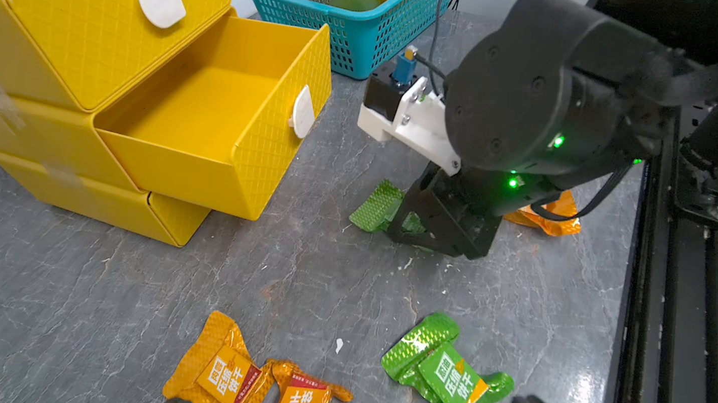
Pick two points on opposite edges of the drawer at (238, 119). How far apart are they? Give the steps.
True size ≈ 20.2 cm
Endpoints: (146, 188), (329, 52)
Apparent size = √((329 − 146)² + (188 − 52)²) = 228 px
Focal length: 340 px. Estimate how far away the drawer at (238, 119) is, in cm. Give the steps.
Distance from the camera = focal length × true size / apparent size = 340 × 20.2 / 228 = 30.1 cm
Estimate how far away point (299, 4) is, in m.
0.45
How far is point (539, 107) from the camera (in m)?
0.14
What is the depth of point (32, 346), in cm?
29.4
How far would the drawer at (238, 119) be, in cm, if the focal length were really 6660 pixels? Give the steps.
Distance from the camera = focal length × true size / apparent size = 6660 × 20.2 / 228 = 590.1 cm
